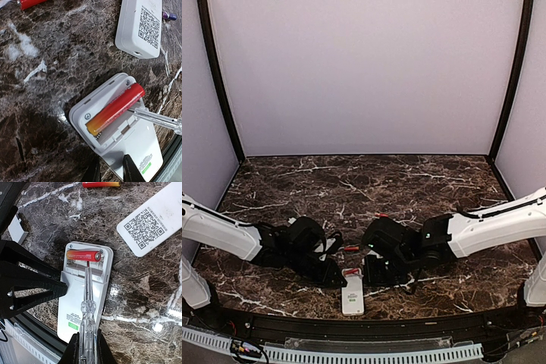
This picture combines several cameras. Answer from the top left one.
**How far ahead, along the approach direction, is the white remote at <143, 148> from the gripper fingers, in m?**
Approximately 0.015 meters.

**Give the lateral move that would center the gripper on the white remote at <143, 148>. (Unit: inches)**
Maybe 1.1 inches right.

